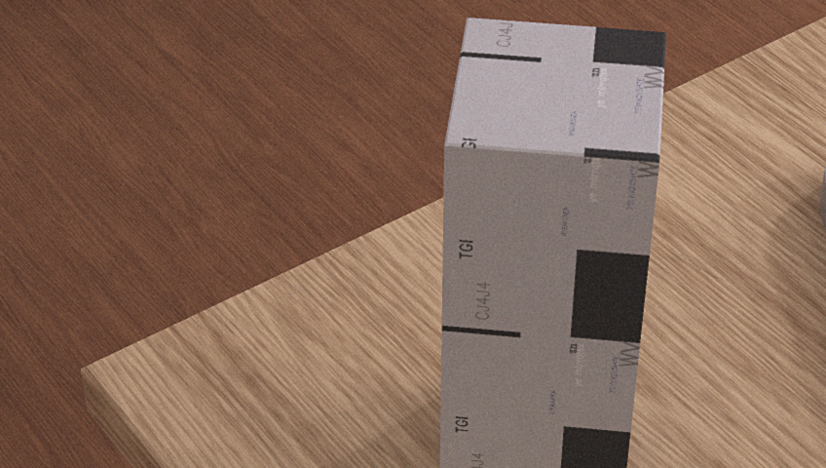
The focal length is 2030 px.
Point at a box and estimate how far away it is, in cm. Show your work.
Location: (546, 242)
Edges: (443, 242), (648, 252)
Span in the image = sqrt((648 - 443)^2 + (252 - 242)^2) = 205 px
True span ≈ 7.0 cm
Distance from the camera = focal length * true span / span in the image = 2030 * 7.0 / 205 = 69.3 cm
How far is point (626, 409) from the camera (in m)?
0.74
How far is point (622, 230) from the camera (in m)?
0.69
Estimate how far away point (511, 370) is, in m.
0.74
